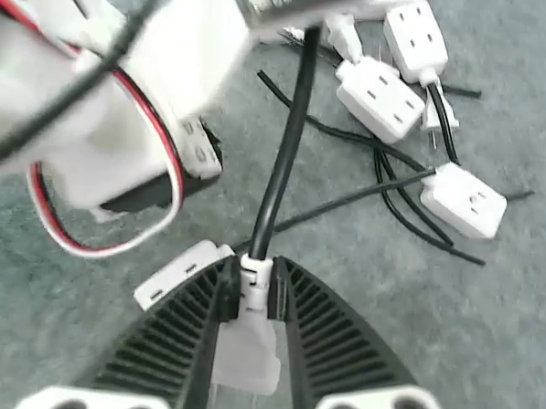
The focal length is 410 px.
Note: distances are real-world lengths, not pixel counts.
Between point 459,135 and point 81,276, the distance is 264 millimetres.
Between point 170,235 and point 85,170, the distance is 118 millimetres.
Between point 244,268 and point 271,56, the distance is 196 millimetres.
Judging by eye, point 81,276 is 233 millimetres from the camera.
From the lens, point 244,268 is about 129 millimetres away.
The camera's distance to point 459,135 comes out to 295 millimetres.
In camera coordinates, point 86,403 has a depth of 72 millimetres.
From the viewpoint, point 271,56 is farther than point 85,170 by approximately 151 millimetres.
